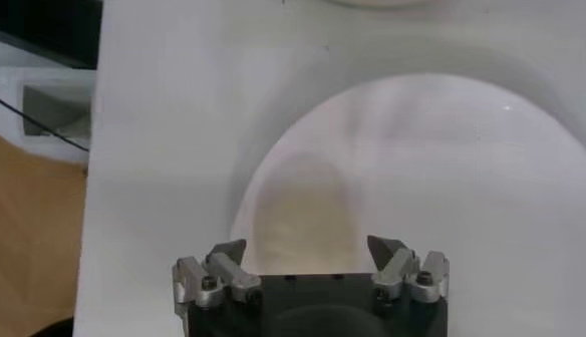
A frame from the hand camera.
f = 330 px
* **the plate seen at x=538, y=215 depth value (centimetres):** 27.0
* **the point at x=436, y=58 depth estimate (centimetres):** 29.4
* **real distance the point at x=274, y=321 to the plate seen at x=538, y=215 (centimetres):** 25.4
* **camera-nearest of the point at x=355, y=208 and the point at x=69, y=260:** point at x=355, y=208
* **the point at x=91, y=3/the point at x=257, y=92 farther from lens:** point at x=91, y=3
